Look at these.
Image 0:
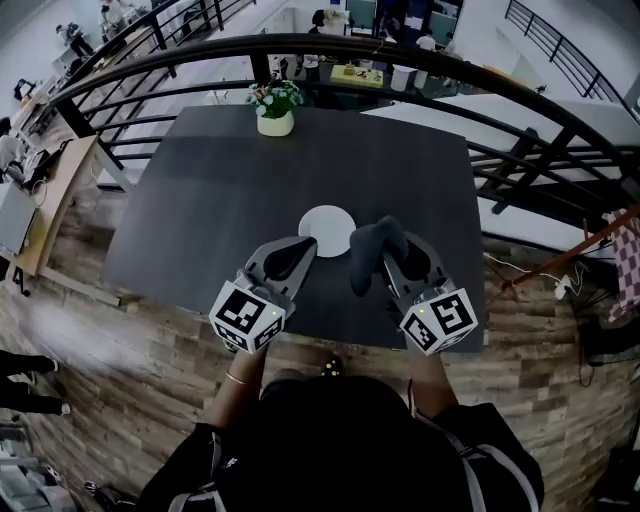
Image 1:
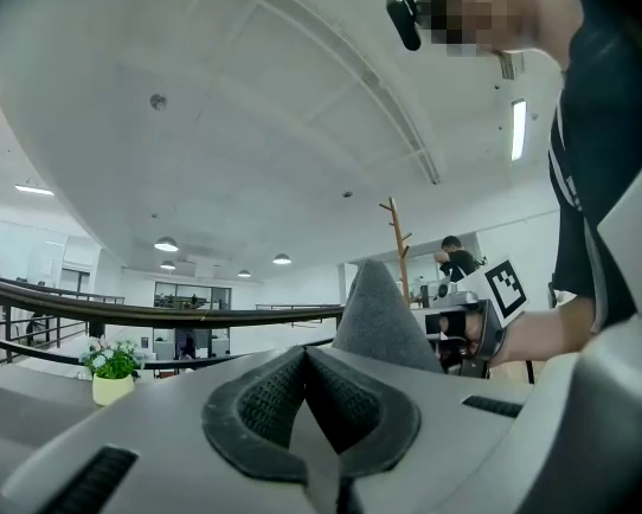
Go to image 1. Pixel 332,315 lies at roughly four feet from the camera.
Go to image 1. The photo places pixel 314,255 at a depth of nineteen feet.
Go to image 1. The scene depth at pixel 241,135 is eight feet.
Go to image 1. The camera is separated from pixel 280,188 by thirteen feet.
